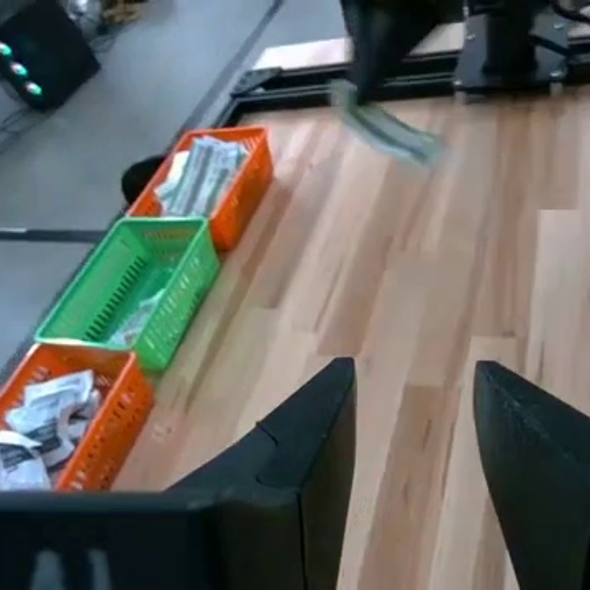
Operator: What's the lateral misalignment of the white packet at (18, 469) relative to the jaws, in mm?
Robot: Roughly 271 millimetres left for the white packet at (18, 469).
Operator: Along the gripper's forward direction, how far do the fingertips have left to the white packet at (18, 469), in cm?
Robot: 22.2 centimetres more.
